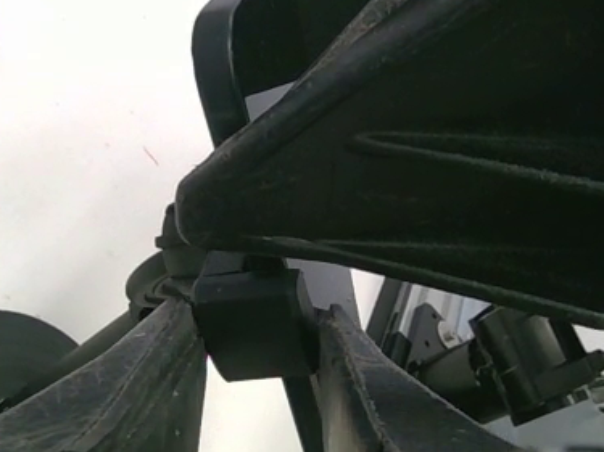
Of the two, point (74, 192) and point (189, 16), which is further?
point (189, 16)

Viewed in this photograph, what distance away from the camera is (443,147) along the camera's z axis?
10.9 centimetres

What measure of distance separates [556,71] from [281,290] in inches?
2.48

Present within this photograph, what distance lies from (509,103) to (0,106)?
14.52 inches

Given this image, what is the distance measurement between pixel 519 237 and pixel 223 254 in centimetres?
6.0

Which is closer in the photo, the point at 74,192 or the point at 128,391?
the point at 128,391

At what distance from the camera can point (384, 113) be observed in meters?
0.11

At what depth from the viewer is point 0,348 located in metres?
0.31

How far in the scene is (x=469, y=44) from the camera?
99 mm

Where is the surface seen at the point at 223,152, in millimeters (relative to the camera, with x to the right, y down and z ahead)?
(-14, -13, 120)

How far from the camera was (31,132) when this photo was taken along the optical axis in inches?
16.15

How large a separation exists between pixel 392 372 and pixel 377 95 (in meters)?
0.04

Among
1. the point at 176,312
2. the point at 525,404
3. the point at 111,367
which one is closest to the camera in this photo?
the point at 111,367

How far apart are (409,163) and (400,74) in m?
0.01

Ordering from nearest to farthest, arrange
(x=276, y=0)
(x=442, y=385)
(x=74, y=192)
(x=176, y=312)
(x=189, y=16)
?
(x=176, y=312) → (x=276, y=0) → (x=74, y=192) → (x=442, y=385) → (x=189, y=16)

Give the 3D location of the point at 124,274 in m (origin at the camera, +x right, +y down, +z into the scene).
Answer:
(-0.104, 0.028, 0.407)

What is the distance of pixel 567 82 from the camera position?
99 mm

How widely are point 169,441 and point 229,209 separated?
0.04 m

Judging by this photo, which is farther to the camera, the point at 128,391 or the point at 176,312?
the point at 176,312

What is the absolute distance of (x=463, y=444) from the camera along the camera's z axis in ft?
0.24

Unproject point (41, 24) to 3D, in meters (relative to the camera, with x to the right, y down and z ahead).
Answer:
(-0.175, -0.135, 0.464)

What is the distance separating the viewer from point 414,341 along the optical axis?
0.58m

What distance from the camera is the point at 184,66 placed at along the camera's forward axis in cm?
56.2
